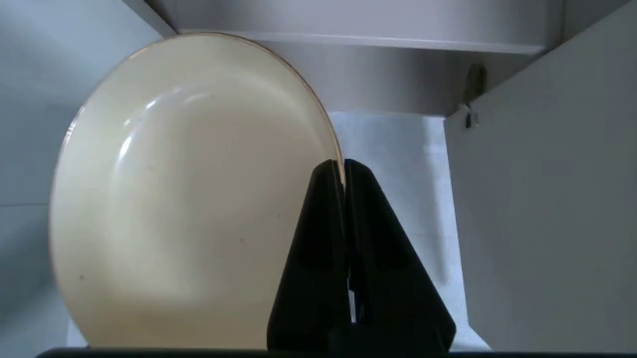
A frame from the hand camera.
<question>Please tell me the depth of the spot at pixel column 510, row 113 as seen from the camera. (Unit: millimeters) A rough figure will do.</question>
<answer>about 406 millimetres</answer>
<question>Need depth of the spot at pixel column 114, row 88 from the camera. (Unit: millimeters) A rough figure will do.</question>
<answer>about 175 millimetres</answer>
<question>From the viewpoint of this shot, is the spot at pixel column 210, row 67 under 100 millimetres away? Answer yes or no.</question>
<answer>no</answer>
